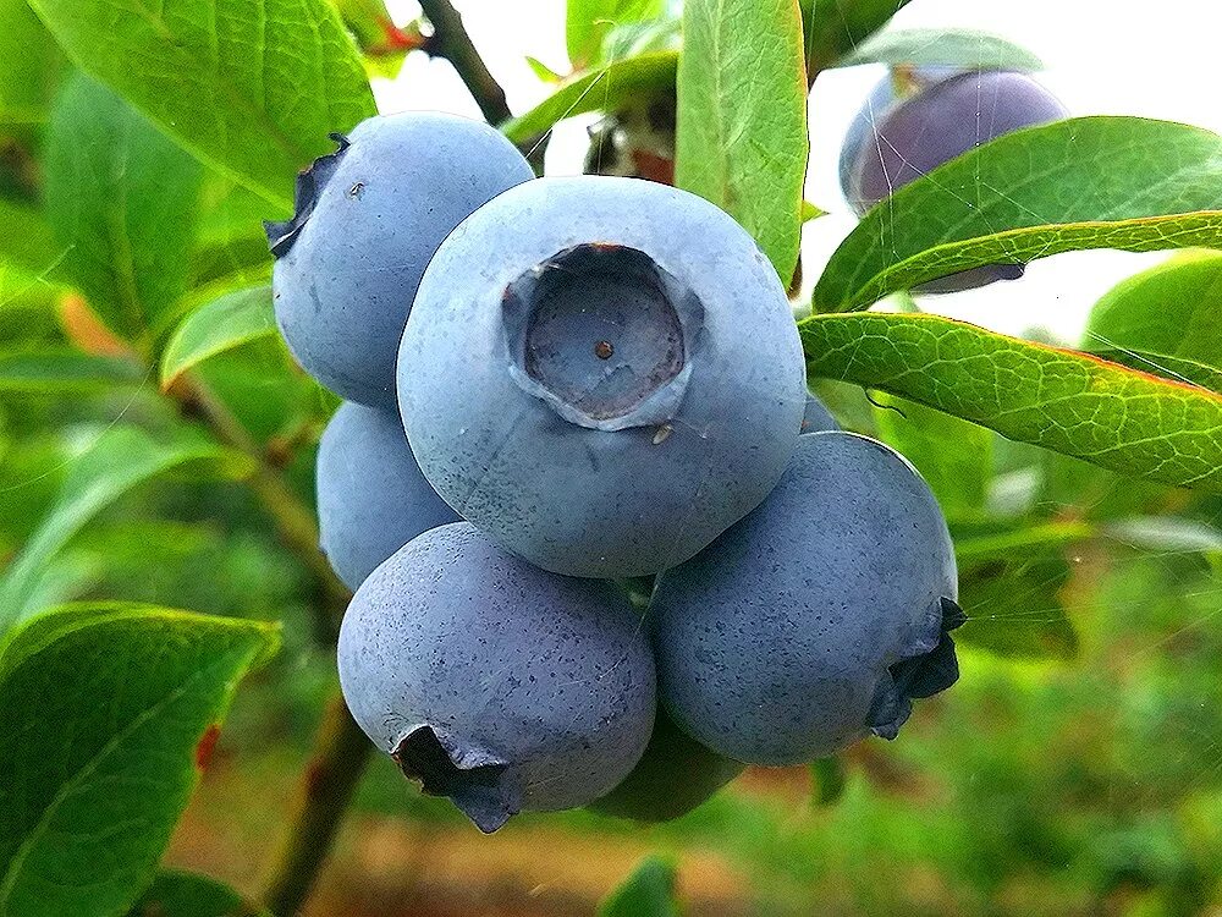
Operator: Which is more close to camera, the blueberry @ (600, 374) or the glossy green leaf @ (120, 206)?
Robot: The blueberry.
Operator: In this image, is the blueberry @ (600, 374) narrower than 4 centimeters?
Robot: Yes.
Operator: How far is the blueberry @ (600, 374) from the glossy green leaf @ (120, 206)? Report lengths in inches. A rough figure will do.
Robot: 3 inches.
